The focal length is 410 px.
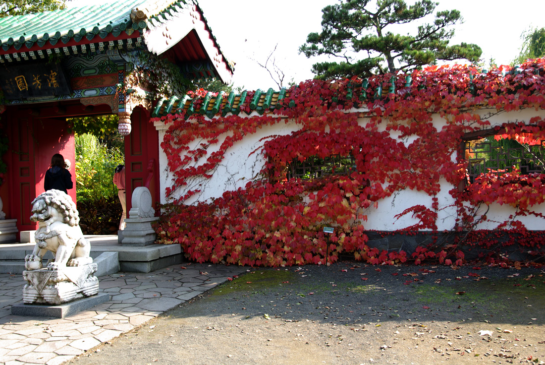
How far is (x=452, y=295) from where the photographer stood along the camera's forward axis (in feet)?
15.8

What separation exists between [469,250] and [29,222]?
8.31 metres

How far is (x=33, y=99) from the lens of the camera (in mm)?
7680

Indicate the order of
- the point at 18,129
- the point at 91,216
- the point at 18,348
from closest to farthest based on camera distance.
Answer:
1. the point at 18,348
2. the point at 18,129
3. the point at 91,216

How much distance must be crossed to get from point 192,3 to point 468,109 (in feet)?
17.6

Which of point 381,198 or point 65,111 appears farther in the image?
point 65,111

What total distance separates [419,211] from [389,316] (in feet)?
9.40

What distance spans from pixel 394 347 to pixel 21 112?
339 inches

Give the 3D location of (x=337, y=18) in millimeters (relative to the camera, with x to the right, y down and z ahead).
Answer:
(2630, -6630, 16578)

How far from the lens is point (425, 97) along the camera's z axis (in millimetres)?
6449

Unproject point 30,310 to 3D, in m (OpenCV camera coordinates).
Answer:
(-2.57, 1.36, 4.36)

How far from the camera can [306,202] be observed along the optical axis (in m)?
7.09

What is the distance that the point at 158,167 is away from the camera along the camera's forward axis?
7902mm

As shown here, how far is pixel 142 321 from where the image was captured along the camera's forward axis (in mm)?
4176

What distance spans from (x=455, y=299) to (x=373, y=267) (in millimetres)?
1808

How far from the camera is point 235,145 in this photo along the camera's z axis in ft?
24.6

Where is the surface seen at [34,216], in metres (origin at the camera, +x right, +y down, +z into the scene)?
(-2.49, 0.36, 4.30)

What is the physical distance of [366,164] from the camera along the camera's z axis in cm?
677

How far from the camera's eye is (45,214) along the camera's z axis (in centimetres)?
435

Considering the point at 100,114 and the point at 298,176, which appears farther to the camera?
the point at 100,114

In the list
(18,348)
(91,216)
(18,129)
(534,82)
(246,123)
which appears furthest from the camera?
(91,216)

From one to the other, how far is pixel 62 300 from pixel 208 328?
1.66 metres
